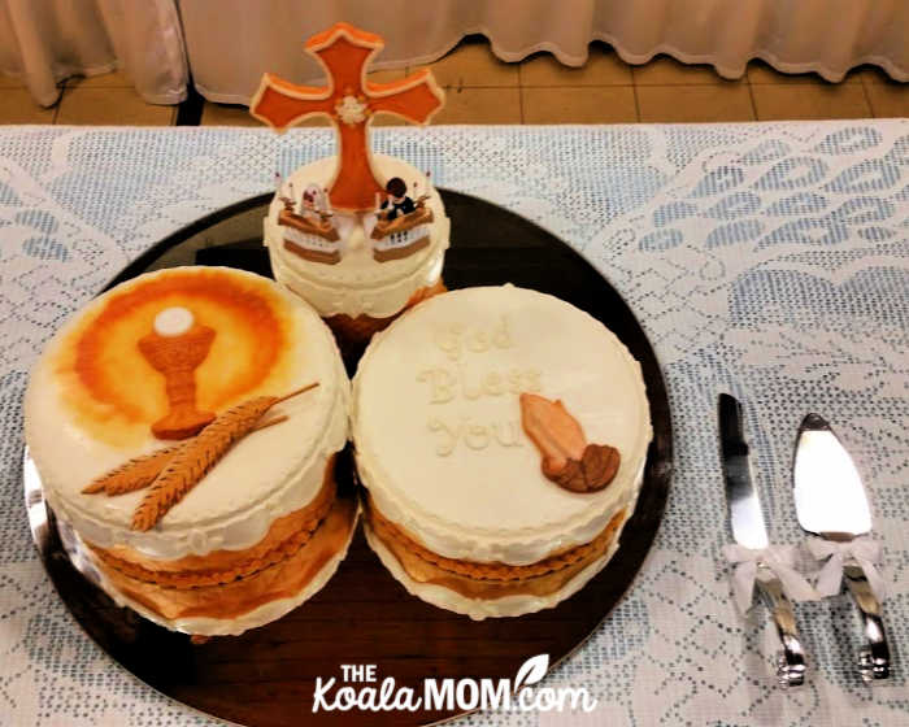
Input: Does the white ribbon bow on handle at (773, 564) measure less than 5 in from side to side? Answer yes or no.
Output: Yes
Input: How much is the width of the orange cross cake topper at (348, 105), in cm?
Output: 14.8
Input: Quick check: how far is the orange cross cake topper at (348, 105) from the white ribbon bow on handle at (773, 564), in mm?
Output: 545
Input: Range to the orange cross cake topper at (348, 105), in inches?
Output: 51.2
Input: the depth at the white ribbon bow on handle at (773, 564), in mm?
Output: 1300
